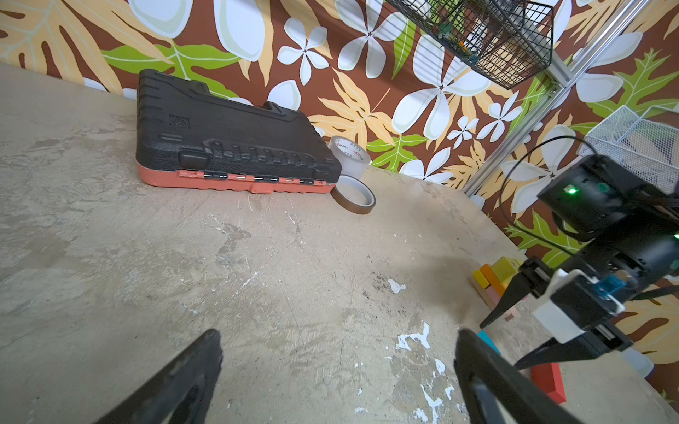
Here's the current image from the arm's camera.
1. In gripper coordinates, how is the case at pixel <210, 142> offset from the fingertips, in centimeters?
left 14.4 / up 2.9 / forward 22.1
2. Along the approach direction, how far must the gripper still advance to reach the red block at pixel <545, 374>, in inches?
4.9
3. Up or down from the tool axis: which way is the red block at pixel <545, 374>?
down
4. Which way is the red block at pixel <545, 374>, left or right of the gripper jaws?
right
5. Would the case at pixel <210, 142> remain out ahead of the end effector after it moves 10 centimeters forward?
yes
